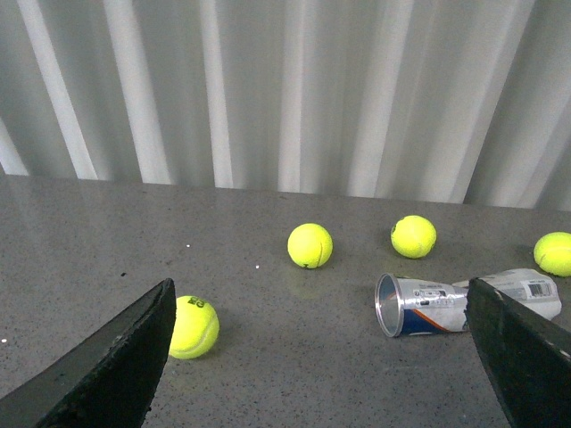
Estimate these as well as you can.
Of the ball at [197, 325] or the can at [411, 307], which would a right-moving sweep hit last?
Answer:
the can
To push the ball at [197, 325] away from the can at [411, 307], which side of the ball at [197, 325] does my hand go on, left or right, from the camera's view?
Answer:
right
